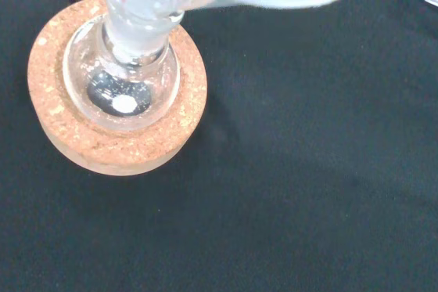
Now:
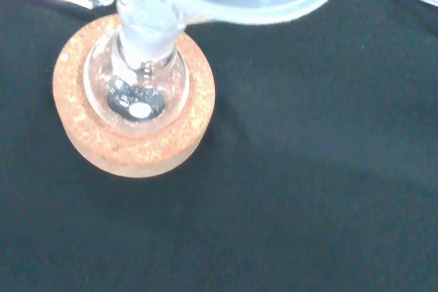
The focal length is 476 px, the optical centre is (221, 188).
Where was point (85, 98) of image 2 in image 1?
[63, 88]
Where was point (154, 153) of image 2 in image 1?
[138, 153]
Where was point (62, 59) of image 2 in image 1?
[39, 44]
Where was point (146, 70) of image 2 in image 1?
[134, 64]
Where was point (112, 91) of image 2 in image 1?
[94, 83]
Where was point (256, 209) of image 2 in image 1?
[242, 214]
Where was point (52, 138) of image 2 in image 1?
[25, 127]
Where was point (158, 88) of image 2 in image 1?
[146, 82]
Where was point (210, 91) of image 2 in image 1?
[202, 88]
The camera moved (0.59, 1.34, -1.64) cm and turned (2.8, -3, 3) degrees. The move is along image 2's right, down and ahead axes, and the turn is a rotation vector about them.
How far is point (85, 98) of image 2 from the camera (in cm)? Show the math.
In image 1: (63, 88)
Lens distortion: small
With the camera's turn undone = (63, 88) rotated by (-2.8, 3, -3) degrees = (87, 121)
Disparity in y = 121 - 98 = 23 px
Pixels from centre = 121 - 188 = -67 px
Depth = (focal length × move down - pixels from centre × move ahead) / disparity = (476 × 1.34 - (-67) × (-1.64)) / 23 = (637.84 - 109.88) / 23 = 527.96 / 23 = 23.0 cm
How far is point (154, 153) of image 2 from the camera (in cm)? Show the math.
In image 1: (138, 153)
Lens distortion: small
With the camera's turn undone = (138, 153) rotated by (-2.8, 3, -3) degrees = (163, 180)
Disparity in y = 180 - 153 = 27 px
Pixels from centre = 180 - 188 = -8 px
Depth = (focal length × move down - pixels from centre × move ahead) / disparity = (476 × 1.34 - (-8) × (-1.64)) / 27 = (637.84 - 13.12) / 27 = 624.72 / 27 = 23.1 cm
